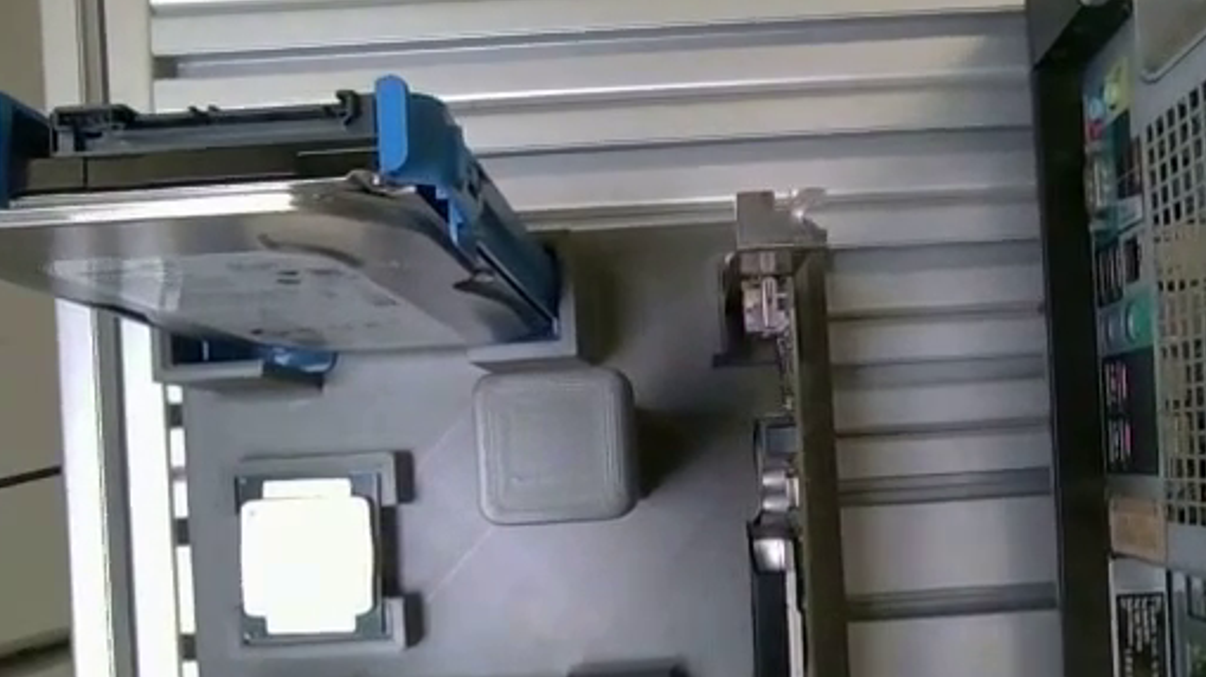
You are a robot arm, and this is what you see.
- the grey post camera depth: 17.4 cm
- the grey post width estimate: 2.9 cm
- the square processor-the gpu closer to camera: The gpu
